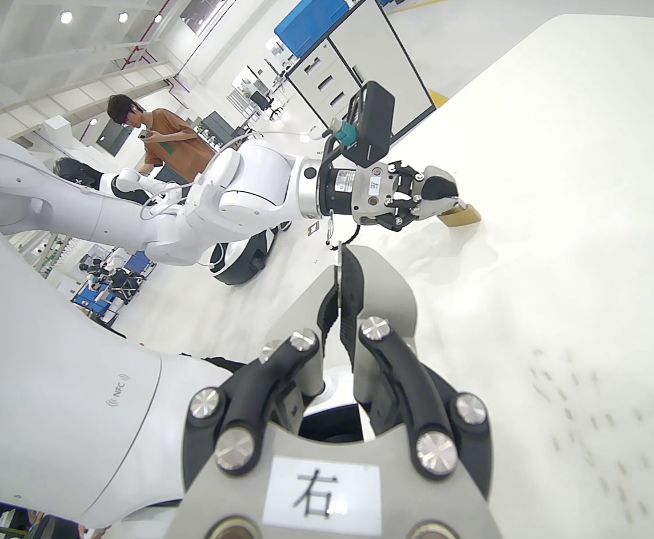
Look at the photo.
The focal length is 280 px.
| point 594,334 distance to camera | 20.4 centimetres |
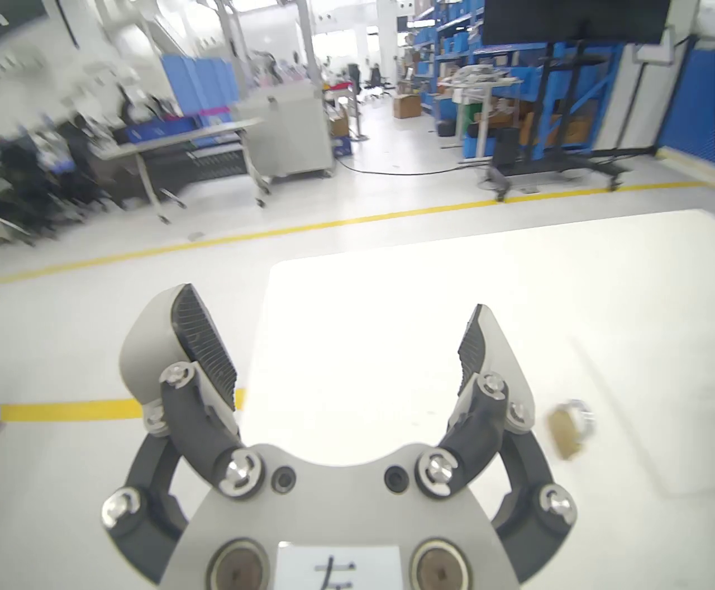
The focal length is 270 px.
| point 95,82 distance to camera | 272.9 centimetres |
